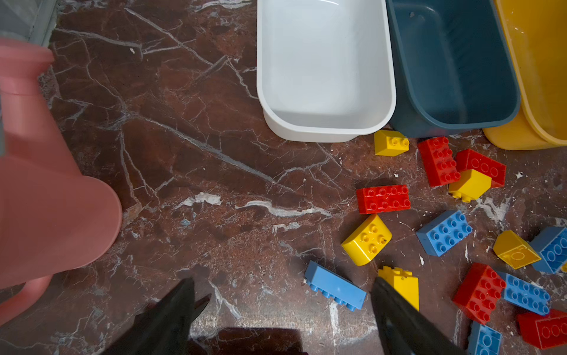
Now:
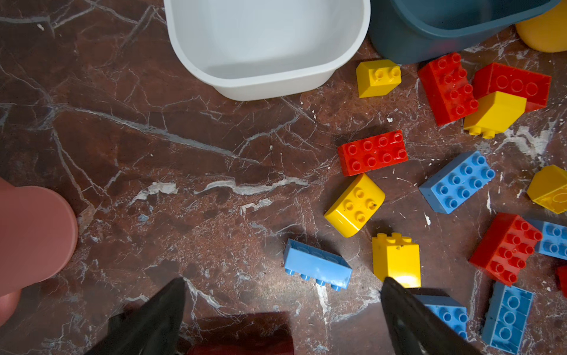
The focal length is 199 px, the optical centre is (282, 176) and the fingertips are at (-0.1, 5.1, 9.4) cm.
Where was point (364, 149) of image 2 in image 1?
[379, 195]
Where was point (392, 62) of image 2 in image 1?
[401, 134]
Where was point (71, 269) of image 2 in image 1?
[104, 261]
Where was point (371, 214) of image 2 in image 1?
[381, 247]
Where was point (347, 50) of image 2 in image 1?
[379, 123]
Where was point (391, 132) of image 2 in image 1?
[399, 185]
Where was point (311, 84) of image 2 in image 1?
[345, 139]
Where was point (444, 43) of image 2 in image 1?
[438, 129]
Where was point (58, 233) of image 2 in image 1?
[102, 225]
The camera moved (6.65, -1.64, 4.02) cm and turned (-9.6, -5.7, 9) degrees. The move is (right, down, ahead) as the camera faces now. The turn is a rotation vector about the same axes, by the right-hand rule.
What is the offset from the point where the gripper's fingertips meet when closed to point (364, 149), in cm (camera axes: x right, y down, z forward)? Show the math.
Match in image 1: (379, 195)
Lens distortion: small
Corrected for the turn = (379, 195) rotated by (9.6, 5.7, -9) degrees = (405, 144)
Shift in x = 405 - 364 = 41 px
Pixels from centre = 405 - 282 = 123 px
Depth = (focal length * move right - pixels from centre * move ahead) / shift = (199 * 6.65 - 123 * 4.02) / 41 = (1323.35 - 494.46) / 41 = 828.89 / 41 = 20.2 cm
Right of the camera ~ 8.3 cm
Down from the camera ~ -2.5 cm
From the fingertips = (right, down, depth) - fingertips = (8.3, -2.5, 20.2) - (-0.1, 5.1, 9.4) = (8.4, -7.6, 10.8) cm
Between the fingers? no
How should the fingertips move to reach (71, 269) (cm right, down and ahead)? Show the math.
Match in image 1: (104, 261)
Lens distortion: small
Corrected for the turn = (104, 261) rotated by (9.6, 5.7, -9) degrees = (157, 241)
Shift in x = 157 - 71 = 86 px
Pixels from centre = 157 - 282 = -125 px
Depth = (focal length * move right - pixels from centre * move ahead) / shift = (199 * 6.65 - (-125) * 4.02) / 86 = (1323.35 - (-502.5)) / 86 = 1825.85 / 86 = 21.2 cm
Right of the camera ~ -22.5 cm
Down from the camera ~ 9.2 cm
From the fingertips = (right, down, depth) - fingertips = (-22.5, 9.2, 21.2) - (-0.1, 5.1, 9.4) = (-22.4, 4.1, 11.8) cm
Between the fingers? no
